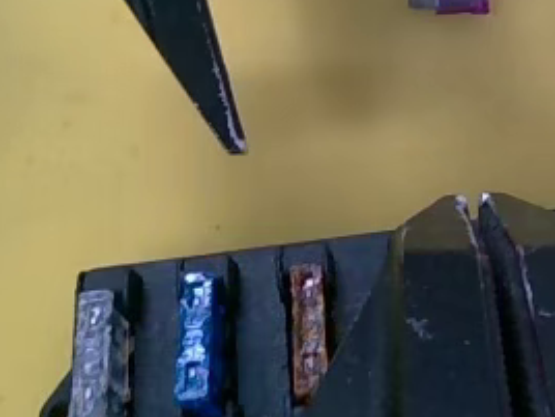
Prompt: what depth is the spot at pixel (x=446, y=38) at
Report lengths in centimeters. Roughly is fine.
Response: 18 cm from the camera.

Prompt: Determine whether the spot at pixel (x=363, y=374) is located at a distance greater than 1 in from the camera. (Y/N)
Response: Y.

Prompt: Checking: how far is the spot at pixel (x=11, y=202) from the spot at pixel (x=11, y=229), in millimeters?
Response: It's about 6 mm.

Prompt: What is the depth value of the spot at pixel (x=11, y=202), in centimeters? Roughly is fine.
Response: Close to 17 cm.

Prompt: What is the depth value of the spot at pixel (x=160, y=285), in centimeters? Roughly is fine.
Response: I'd say 13 cm.

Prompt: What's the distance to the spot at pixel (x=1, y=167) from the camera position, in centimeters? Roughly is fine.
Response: Its depth is about 18 cm.

